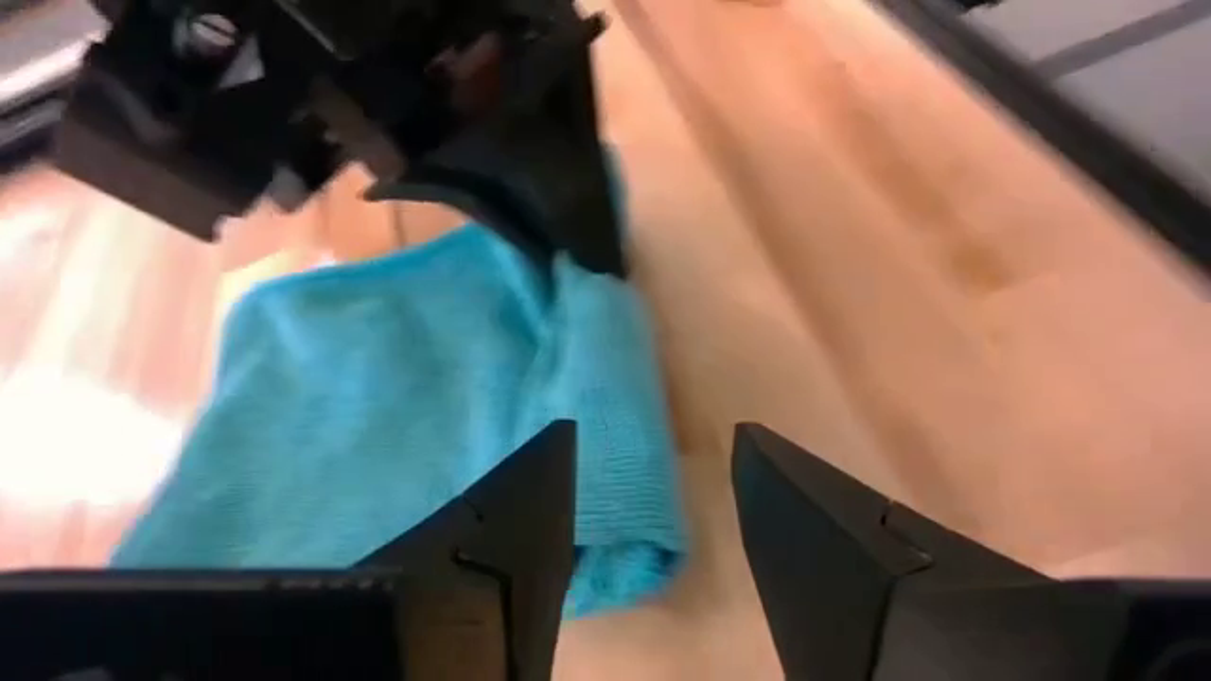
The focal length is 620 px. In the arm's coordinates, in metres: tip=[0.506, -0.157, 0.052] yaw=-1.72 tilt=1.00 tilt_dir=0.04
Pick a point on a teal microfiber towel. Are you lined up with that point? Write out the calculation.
Teal microfiber towel: at (405, 358)
Where the gripper would land, going straight down: (719, 558)
Offset right in the image ≈ -0.095 m
Offset up in the image ≈ 0.070 m
Image right, in the arm's axes = (cos(yaw), sin(yaw)) = (cos(-1.72), sin(-1.72)) = (-0.149, -0.989)
Image up, in the arm's axes = (-sin(yaw), cos(yaw)) = (0.989, -0.149)
Move = offset right * image right + offset up * image up = -0.095 * (-0.149, -0.989) + 0.070 * (0.989, -0.149) = (0.083, 0.084) m
New position = tip + move = (0.506, -0.157) + (0.083, 0.084) = (0.589, -0.073) m
Distance to move = sqrt(0.083^2 + 0.084^2) = 0.118 m
Lined up (within 0.02 m)? 0.118 >= 0.02, so no
